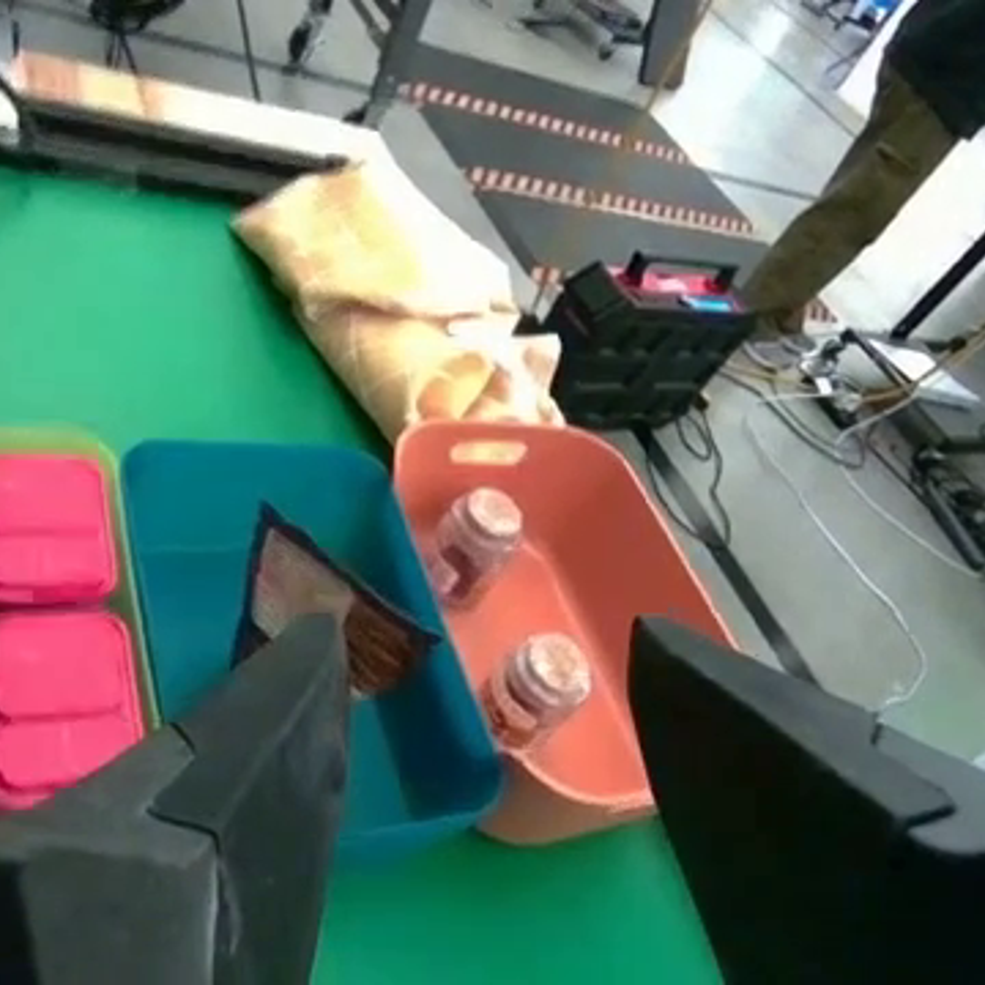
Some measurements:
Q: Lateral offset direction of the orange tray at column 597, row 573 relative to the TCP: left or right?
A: Right.
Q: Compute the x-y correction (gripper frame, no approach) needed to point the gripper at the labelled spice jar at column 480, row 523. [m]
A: Right 0.021 metres, down 0.112 metres.
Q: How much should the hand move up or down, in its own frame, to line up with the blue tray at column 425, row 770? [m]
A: Down 0.191 metres.
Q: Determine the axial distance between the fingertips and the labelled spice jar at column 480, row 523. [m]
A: 0.315 metres.
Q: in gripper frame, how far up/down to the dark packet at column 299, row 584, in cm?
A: Down 9.4 centimetres.
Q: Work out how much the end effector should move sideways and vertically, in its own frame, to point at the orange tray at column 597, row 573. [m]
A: Right 0.091 metres, down 0.159 metres.
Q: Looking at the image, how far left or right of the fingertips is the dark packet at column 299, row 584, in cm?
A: Left 5.5 centimetres.
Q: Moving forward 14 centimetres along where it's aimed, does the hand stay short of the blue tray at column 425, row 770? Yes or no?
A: Yes.
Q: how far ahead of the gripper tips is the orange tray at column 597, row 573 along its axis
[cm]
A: 35.7 centimetres.
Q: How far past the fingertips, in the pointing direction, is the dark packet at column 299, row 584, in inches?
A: 8.3 inches.
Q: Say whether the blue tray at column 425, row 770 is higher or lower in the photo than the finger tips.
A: Lower.
